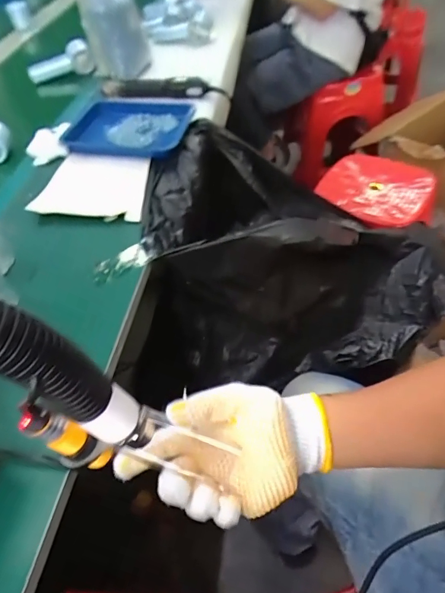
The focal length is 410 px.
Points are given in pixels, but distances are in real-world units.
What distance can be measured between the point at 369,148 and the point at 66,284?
1197mm

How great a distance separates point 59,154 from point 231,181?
328mm

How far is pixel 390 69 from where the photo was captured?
7.142 ft

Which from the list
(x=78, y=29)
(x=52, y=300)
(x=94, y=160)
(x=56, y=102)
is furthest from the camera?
(x=56, y=102)

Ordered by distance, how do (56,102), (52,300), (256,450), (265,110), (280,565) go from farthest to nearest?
(265,110)
(56,102)
(280,565)
(52,300)
(256,450)

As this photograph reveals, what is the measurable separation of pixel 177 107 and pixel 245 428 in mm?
660

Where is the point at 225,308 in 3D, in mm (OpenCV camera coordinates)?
(5, 18, 652)

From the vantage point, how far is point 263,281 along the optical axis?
25.36 inches

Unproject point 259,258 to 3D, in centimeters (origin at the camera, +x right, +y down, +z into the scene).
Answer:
(5.6, -5.8, 61.8)

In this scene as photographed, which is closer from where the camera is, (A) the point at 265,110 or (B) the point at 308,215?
(B) the point at 308,215

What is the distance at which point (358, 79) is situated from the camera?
1471mm

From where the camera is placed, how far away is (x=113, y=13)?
845 millimetres

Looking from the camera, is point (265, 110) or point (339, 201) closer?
point (339, 201)

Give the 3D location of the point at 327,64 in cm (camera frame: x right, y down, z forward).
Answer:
(35.8, -78.7, 138.8)

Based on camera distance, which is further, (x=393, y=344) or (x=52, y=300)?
(x=393, y=344)

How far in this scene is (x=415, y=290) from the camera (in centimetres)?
72.4

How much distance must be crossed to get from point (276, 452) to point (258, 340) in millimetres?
416

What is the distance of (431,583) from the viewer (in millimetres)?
394

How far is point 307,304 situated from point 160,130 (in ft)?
1.38

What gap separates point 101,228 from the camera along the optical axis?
59.7 cm

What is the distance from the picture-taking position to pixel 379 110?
2.05 m

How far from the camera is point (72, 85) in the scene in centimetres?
100.5

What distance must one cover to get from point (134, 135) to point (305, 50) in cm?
92.4
